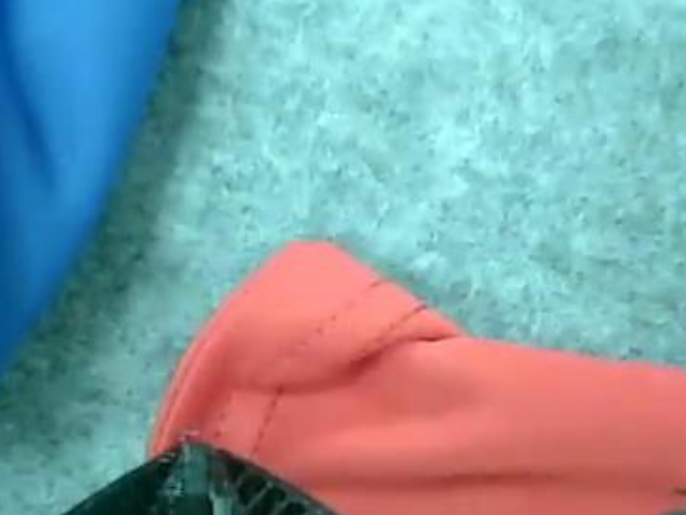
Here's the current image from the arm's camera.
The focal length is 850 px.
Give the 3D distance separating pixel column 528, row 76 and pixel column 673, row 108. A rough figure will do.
2 cm

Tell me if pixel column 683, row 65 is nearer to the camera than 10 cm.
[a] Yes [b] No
[b] No

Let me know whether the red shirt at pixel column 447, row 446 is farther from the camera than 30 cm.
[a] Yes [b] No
[b] No

